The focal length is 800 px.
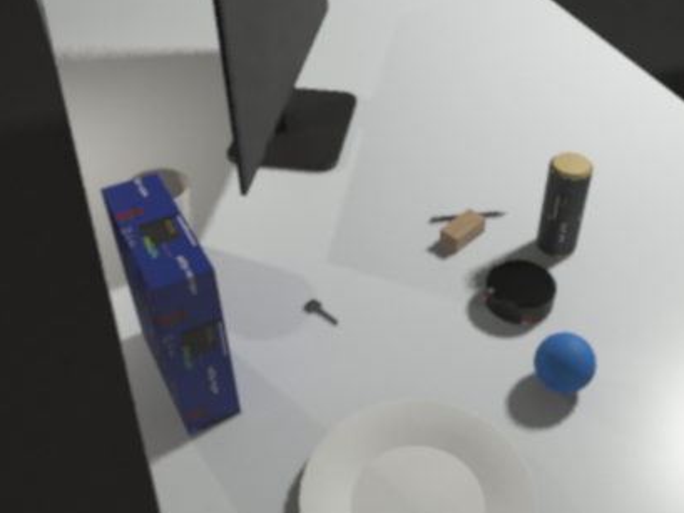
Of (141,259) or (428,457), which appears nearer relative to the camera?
(141,259)

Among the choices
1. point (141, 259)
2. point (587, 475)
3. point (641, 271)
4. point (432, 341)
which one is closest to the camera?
point (141, 259)

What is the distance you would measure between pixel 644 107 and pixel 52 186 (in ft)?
5.311

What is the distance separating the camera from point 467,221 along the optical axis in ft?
3.457

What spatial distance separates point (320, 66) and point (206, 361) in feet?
2.537

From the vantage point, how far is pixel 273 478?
805 mm

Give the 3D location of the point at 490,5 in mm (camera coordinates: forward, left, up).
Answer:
(1588, -296, 499)

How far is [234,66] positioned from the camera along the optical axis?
36.46 inches

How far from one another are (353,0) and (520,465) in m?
1.111

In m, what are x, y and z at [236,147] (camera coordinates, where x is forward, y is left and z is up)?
(0.979, 0.127, 0.131)

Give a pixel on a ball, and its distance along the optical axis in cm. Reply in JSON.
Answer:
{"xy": [564, 363], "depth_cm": 82.7}

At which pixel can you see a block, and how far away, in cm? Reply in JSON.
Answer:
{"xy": [462, 231], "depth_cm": 103.9}

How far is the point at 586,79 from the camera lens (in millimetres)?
1368

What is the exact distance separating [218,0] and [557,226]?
1.586ft

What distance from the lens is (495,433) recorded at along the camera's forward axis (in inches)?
31.96

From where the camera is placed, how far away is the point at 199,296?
0.736 m

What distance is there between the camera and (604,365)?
35.32 inches

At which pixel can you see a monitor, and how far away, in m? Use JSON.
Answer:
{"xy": [275, 19], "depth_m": 1.076}

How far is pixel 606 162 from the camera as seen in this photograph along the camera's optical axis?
118.5 cm

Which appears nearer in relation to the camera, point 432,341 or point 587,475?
point 587,475

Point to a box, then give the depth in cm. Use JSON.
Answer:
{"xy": [174, 299], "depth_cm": 72.5}
